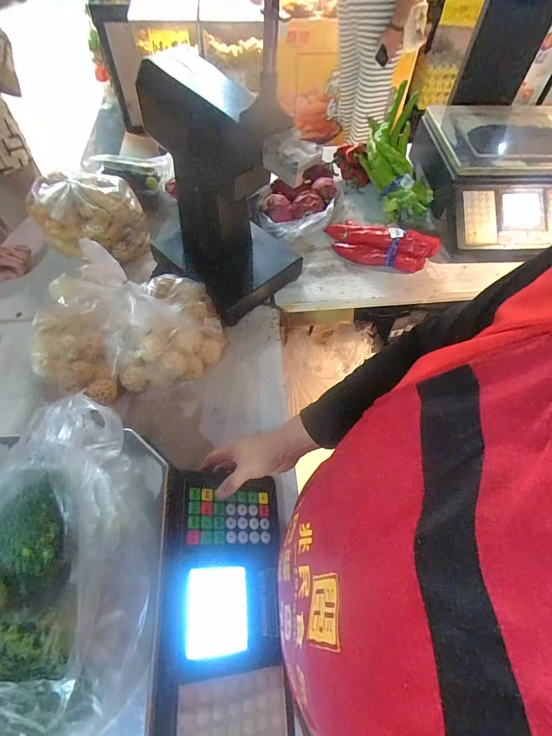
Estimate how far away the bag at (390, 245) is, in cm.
82.0
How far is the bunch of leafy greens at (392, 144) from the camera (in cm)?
89.5
